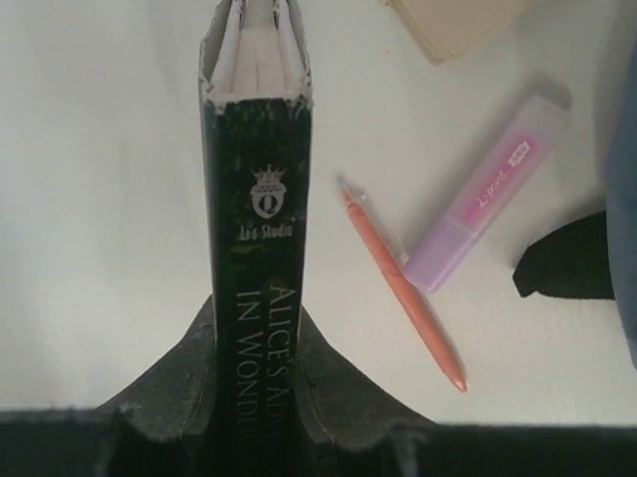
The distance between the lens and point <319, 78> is 31.4 centimeters.
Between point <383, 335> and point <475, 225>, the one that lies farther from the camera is point <383, 335>.
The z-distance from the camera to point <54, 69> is 36.8 centimeters.
